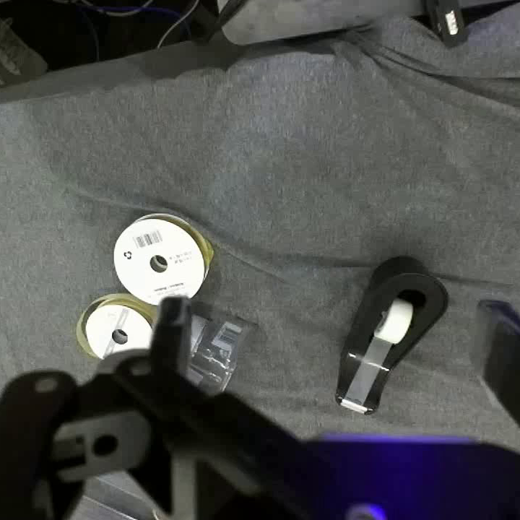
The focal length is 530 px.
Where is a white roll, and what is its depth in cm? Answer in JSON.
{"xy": [390, 333], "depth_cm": 50.9}
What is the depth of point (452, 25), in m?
0.444
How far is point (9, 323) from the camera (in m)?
0.662
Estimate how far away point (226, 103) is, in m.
0.509
